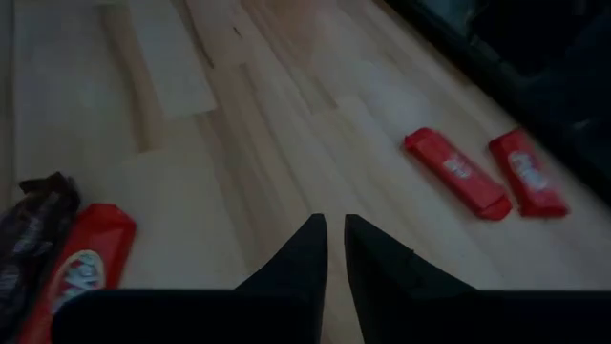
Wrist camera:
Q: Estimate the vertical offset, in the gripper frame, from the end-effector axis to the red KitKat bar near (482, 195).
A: 3.7 centimeters down
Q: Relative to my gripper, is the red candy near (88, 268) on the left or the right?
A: Left
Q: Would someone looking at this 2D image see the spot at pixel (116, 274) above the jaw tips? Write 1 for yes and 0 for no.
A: 0
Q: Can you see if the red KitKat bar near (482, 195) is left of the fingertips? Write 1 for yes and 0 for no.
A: 0
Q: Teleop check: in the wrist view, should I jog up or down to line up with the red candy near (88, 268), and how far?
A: 4.5 centimeters down
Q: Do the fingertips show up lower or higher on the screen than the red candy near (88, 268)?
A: Higher
